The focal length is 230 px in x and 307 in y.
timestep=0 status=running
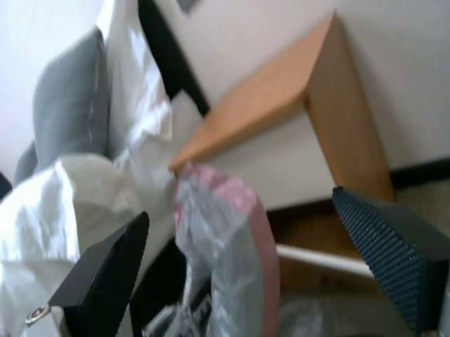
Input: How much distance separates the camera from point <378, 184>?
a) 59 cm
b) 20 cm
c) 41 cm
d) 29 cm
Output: a
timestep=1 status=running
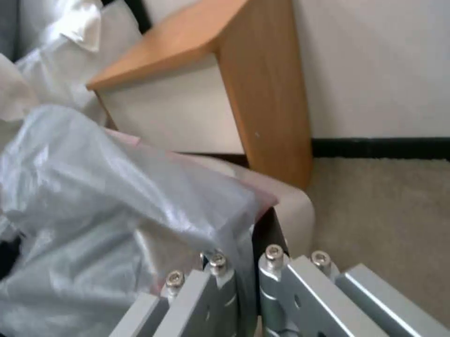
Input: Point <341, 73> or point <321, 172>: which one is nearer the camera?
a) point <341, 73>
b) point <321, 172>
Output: a
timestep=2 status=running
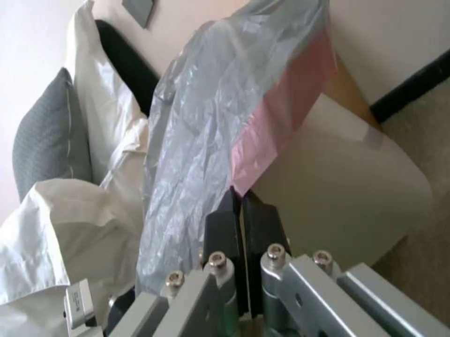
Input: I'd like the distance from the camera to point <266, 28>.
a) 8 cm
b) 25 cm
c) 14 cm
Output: c
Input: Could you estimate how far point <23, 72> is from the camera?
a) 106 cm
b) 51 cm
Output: a
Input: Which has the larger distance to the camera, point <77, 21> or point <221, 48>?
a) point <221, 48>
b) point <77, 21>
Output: b
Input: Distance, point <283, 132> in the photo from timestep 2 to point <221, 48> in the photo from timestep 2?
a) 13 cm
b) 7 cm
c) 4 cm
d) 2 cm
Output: b
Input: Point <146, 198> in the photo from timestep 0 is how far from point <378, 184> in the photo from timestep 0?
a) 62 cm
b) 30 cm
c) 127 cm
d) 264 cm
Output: a
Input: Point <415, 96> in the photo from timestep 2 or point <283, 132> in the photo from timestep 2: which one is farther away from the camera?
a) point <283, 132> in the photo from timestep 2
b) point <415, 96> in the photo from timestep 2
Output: b
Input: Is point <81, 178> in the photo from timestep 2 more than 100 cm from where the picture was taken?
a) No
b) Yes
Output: a
